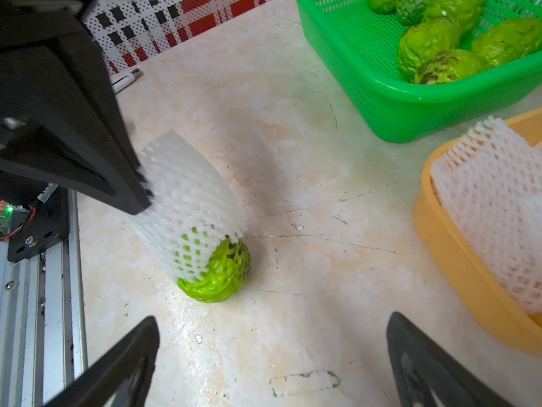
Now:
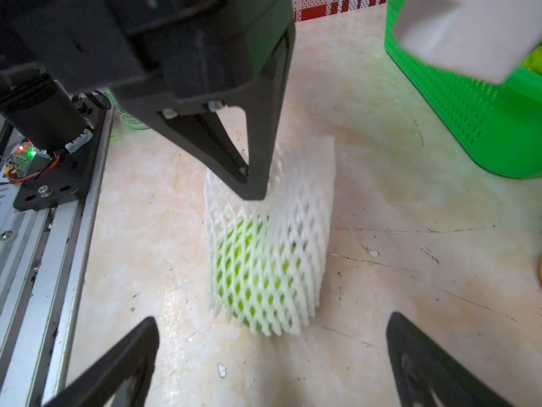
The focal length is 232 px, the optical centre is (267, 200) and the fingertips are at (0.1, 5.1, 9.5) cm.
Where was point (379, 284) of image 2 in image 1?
[304, 250]
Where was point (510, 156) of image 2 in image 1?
[393, 129]
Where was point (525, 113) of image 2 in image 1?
[386, 99]
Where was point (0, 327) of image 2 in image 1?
[28, 354]
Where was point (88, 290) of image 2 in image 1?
[89, 309]
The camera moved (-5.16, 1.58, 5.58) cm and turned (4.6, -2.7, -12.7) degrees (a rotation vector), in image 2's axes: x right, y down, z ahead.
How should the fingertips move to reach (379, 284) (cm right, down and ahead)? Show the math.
Match in image 1: (304, 250)
Lens distortion: small
Corrected for the turn = (304, 250) rotated by (-4.6, 2.7, 12.7) degrees = (302, 279)
Shift in x = 302 − 379 = -77 px
Pixels from centre = 302 − 267 = 35 px
Depth = (focal length × move right − pixels from centre × move ahead) / shift = (232 × (-5.16) − 35 × 5.58) / (-77) = (-1197.12 − 195.3) / (-77) = -1392.42 / (-77) = 18.1 cm
Right of the camera ≈ 8.8 cm
Down from the camera ≈ 6.2 cm
From the fingertips = (right, down, depth) − fingertips = (8.8, 6.2, 18.1) − (0.1, 5.1, 9.5) = (8.7, 1.1, 8.6) cm
Would the fingertips close on that exact spot? no
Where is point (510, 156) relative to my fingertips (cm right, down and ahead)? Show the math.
Match in image 1: (393, 129)
Lens distortion: small
Corrected for the turn = (393, 129) rotated by (-4.6, 2.7, 12.7) degrees = (416, 178)
Shift in x = 416 − 510 = -94 px
Pixels from centre = 416 − 267 = 149 px
Depth = (focal length × move right − pixels from centre × move ahead) / shift = (232 × (-5.16) − 149 × 5.58) / (-94) = (-1197.12 − 831.42) / (-94) = -2028.54 / (-94) = 21.6 cm
Right of the camera ≈ 22.7 cm
Down from the camera ≈ -3.7 cm
From the fingertips = (right, down, depth) − fingertips = (22.7, -3.7, 21.6) − (0.1, 5.1, 9.5) = (22.6, -8.8, 12.1) cm
Would the fingertips close on that exact spot? no
